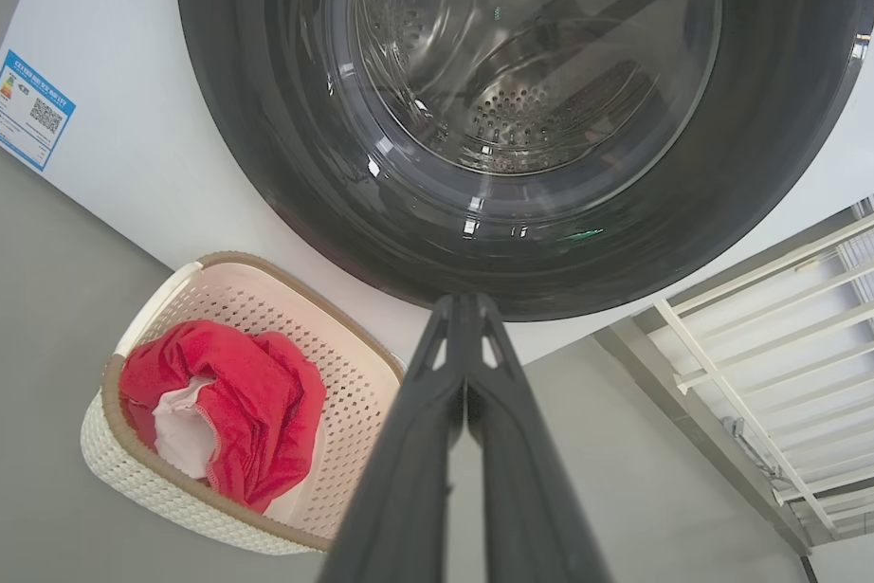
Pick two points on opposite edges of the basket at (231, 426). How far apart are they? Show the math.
Actual size ≈ 25.3 cm
Edges: (186, 527), (297, 281)
Apparent size = sqrt((297 - 186)^2 + (527 - 281)^2) = 270 px
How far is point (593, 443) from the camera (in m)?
1.267
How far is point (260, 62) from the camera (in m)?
0.359
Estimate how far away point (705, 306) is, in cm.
177.8
